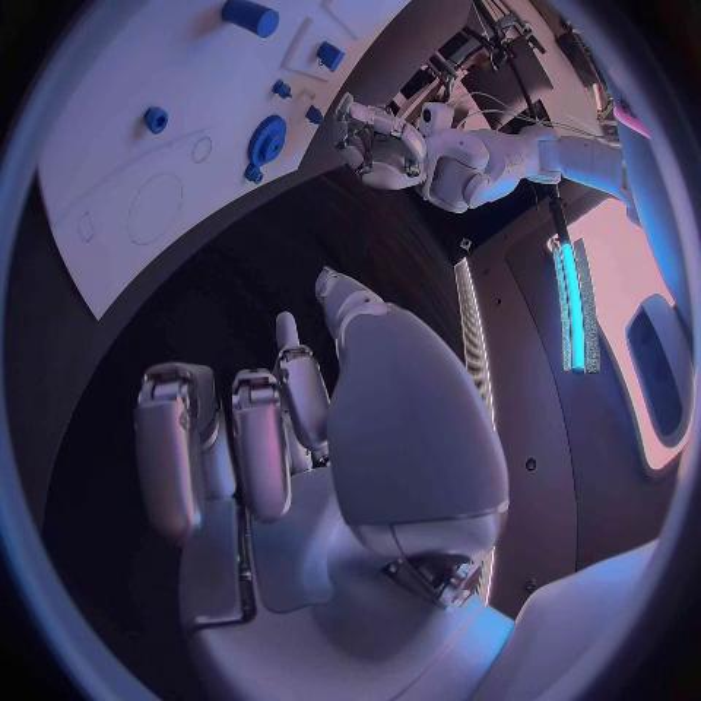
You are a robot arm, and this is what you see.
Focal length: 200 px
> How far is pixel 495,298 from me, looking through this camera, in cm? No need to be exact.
Approximately 174 centimeters.
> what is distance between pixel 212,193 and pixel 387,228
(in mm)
Approximately 1421 millimeters.
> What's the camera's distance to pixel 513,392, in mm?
Approximately 1167 millimeters.
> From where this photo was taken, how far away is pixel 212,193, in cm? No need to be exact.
Approximately 18 centimeters.
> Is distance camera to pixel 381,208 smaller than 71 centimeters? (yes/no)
No.
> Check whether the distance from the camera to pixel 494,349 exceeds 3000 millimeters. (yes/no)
No.
